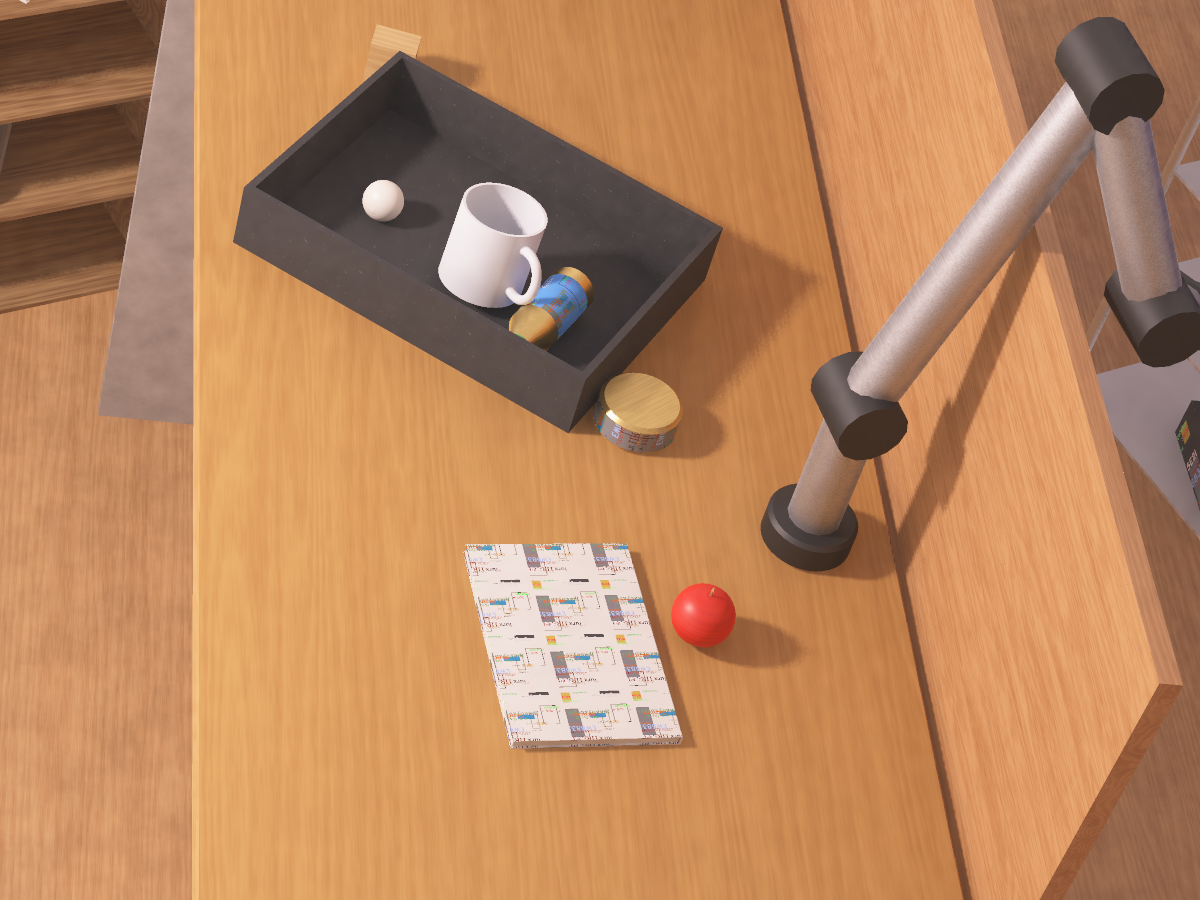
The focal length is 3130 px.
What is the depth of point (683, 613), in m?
2.898
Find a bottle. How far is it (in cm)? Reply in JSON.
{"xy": [553, 308], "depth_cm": 313.4}
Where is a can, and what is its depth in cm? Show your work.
Location: (638, 412)
Edges: (597, 399), (678, 426)
Apparent size = √((678 - 597)² + (426 - 399)²) = 85 px
Actual size ≈ 8.4 cm
Depth = focal length · actual size / apparent size = 3130 · 8.4 / 85 = 309.3 cm
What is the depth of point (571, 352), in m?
3.166
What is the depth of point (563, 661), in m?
2.864
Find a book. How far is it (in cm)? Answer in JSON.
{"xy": [570, 646], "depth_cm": 287.8}
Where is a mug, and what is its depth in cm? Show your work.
Location: (494, 247)
Edges: (479, 305), (518, 189)
Apparent size = √((518 - 479)² + (305 - 189)²) = 122 px
Actual size ≈ 12.8 cm
Depth = focal length · actual size / apparent size = 3130 · 12.8 / 122 = 328.4 cm
